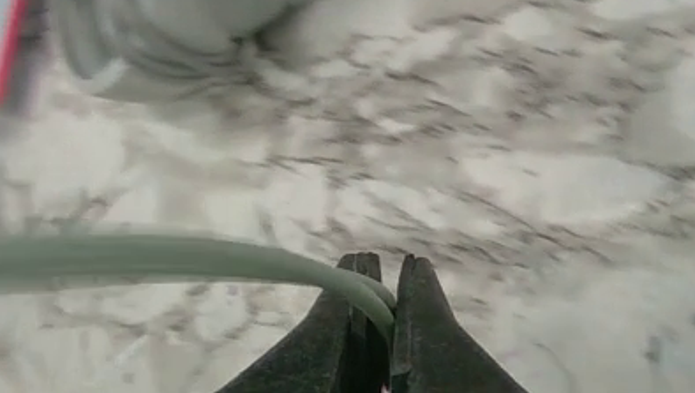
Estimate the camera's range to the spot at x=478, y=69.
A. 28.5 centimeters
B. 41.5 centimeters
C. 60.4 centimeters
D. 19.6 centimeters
A.
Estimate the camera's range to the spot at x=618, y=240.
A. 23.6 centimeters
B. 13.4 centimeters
A.
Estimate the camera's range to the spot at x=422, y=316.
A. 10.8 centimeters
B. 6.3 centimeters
A.
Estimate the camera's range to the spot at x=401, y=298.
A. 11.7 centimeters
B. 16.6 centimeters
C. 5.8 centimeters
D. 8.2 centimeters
A.
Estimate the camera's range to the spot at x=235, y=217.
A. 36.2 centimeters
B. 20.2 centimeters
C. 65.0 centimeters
A.
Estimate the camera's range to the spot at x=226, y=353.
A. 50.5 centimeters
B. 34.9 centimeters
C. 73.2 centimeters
B.
